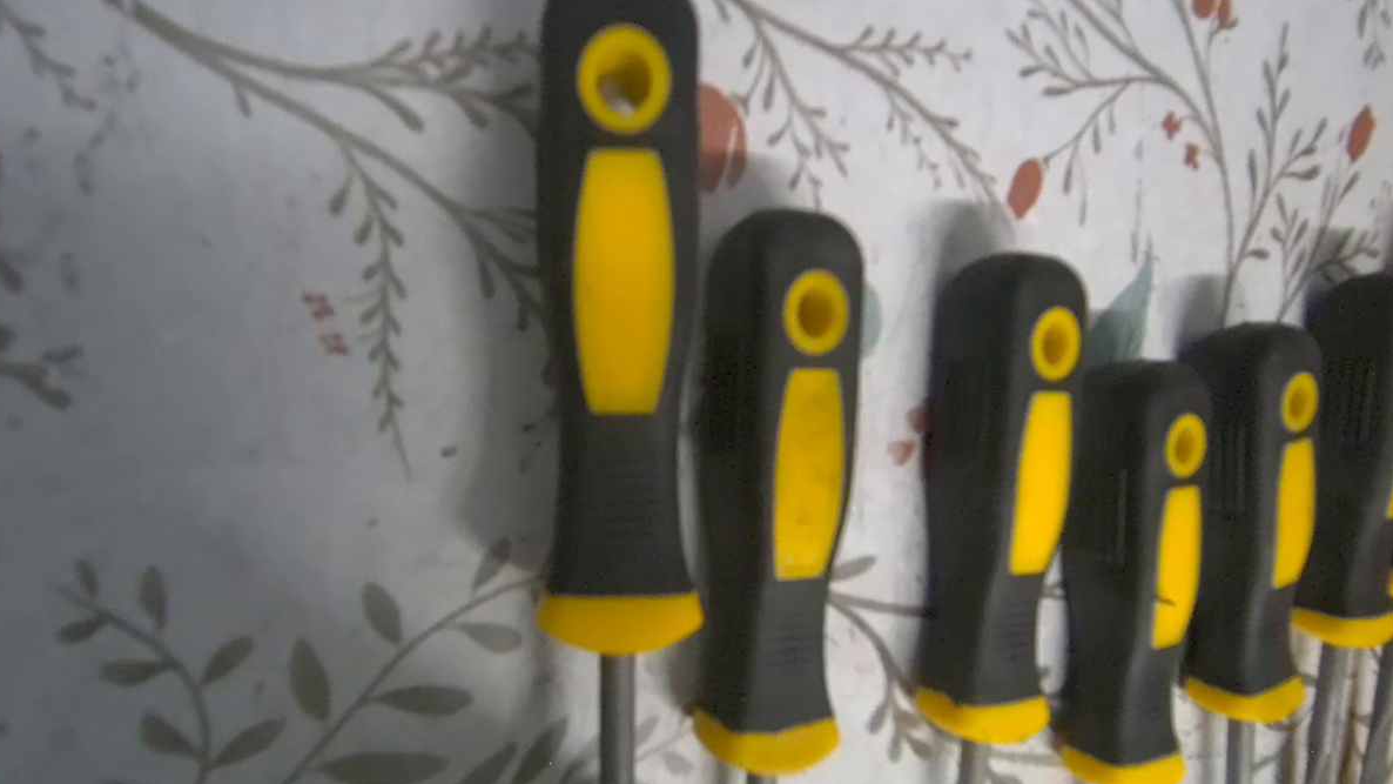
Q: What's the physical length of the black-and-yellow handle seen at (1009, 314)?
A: Roughly 60 mm.
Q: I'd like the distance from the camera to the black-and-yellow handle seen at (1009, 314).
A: About 99 mm.
